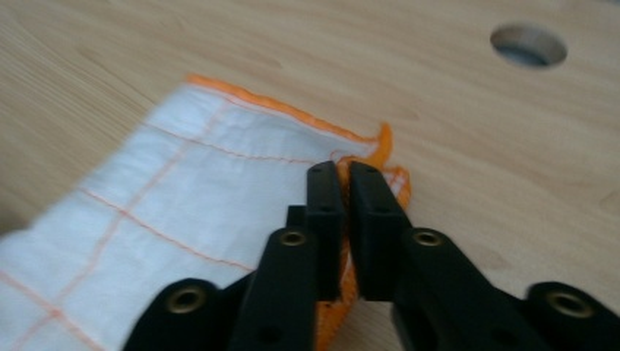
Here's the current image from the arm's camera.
So which is further, the spot at (230, 92) or the cloth @ (205, 176)? Return JSON.

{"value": "spot at (230, 92)"}

How far is the spot at (421, 205) from where the picture was taken? Use inches. Return JSON.

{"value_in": 6.3}

Quick sanity check: the spot at (493, 127) more than 5 inches out from the camera? Return JSON.

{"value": true}

How far from the cloth @ (205, 176) is the spot at (421, 205)? Use inches. Return JSON.

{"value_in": 4.1}

Which sits in front relative to the camera, the spot at (290, 186) or the spot at (449, 32)? Return JSON.

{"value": "spot at (290, 186)"}

depth check: the spot at (595, 268) beyond the spot at (411, 107)? Return JSON.

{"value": false}

